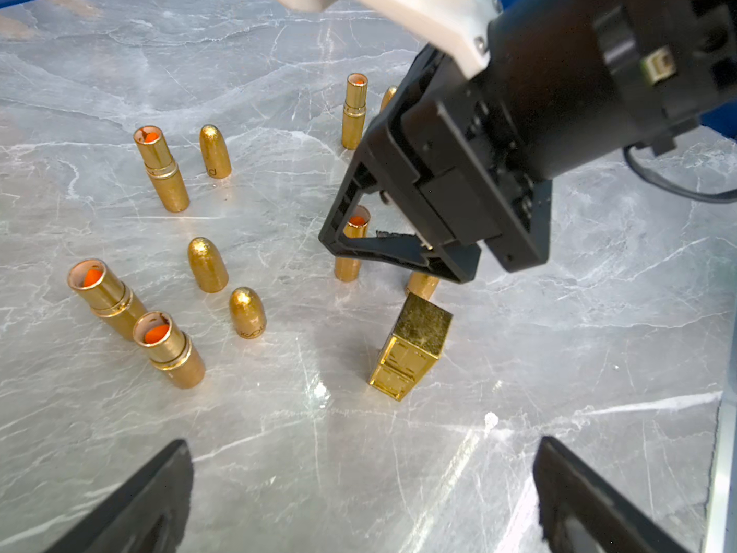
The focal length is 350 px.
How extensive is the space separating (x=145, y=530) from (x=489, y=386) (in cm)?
19.8

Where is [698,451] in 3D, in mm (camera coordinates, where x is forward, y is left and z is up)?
(229, -208, -103)

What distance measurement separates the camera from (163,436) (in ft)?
0.622

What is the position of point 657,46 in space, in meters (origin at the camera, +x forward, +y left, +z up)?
(0.088, -0.075, 0.056)

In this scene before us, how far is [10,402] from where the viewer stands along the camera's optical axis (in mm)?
186

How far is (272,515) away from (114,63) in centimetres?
39.2

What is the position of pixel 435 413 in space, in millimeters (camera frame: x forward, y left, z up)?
(216, -40, -77)

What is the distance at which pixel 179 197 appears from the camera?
24.8 centimetres

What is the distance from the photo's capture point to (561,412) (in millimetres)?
228

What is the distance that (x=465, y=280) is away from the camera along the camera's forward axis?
0.144 m

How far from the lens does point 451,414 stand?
0.217 m

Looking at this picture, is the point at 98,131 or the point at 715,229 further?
the point at 715,229

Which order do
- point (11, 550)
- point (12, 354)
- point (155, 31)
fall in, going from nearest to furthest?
1. point (11, 550)
2. point (12, 354)
3. point (155, 31)

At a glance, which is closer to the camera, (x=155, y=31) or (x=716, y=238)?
(x=716, y=238)

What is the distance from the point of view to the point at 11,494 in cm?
16.9

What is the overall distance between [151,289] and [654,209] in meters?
0.433

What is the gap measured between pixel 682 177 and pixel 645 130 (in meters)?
0.367

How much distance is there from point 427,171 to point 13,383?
0.240 metres

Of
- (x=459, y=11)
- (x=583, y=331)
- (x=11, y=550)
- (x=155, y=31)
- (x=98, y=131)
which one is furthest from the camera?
(x=155, y=31)

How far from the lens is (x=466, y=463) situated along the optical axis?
8.10 inches

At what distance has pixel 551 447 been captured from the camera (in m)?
0.093

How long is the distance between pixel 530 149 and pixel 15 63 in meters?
0.445

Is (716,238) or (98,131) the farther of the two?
(716,238)
